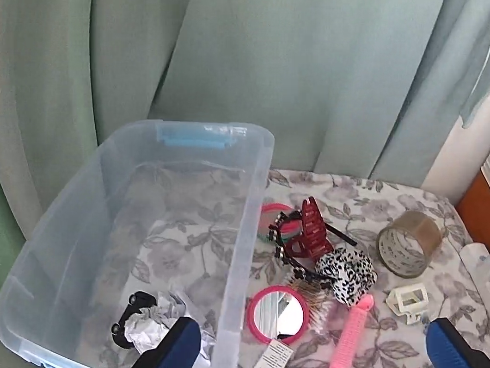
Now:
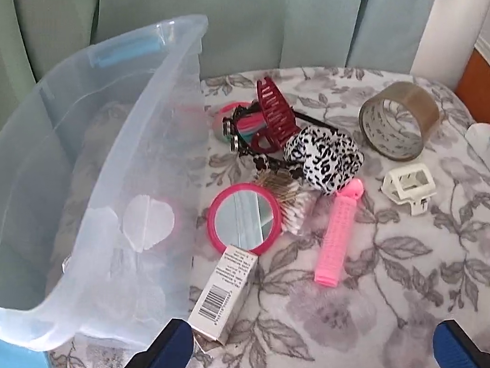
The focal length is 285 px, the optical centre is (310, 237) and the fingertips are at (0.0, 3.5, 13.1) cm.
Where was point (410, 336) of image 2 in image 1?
out of view
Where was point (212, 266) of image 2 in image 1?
[254, 350]
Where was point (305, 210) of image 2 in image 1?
[327, 315]
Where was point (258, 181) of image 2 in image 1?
[293, 285]
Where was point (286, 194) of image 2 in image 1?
[314, 300]
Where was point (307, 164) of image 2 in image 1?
[337, 284]
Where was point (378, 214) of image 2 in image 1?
[381, 322]
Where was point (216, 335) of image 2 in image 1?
out of view
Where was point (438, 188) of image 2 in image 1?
[431, 302]
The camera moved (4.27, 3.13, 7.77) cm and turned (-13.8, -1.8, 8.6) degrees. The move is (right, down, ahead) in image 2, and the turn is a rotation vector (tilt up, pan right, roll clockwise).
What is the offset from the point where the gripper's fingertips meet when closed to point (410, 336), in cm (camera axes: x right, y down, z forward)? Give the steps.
In image 1: out of view, so can't triangulate
Depth ~ 21.7 cm
Right of the camera ~ 8.3 cm
Down from the camera ~ 8.2 cm
From the fingertips = (right, down, depth) - fingertips = (8.3, 8.2, 21.7) - (0.0, 3.5, 13.1) = (8.3, 4.7, 8.6) cm
If I closed now, would that point be between the fingertips? no
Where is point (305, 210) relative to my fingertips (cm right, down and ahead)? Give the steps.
In image 1: (327, 315)
Lens distortion: small
Without the rotation = (327, 315) rotated by (13.8, 1.8, -8.6) degrees = (341, 241)
Disparity in x = 341 - 305 = 36 px
Pixels from centre = 341 - 310 = 31 px
Depth = (focal length * move right - pixels from centre * move ahead) / disparity = (285 * 4.27 - 31 * 7.77) / 36 = (1216.95 - 240.87) / 36 = 976.08 / 36 = 27.1 cm
Right of the camera = (x - centre x) * depth / focal length = (305 - 310) * 27.1 / 285 = -0.5 cm
Down from the camera = (y - centre y) * depth / focal length = (210 - 237) * 27.1 / 285 = -2.6 cm
From the fingertips = (right, down, depth) - fingertips = (-0.5, -2.6, 27.1) - (0.0, 3.5, 13.1) = (-0.5, -6.1, 14.0) cm
If I closed now, would that point be between the fingertips? no
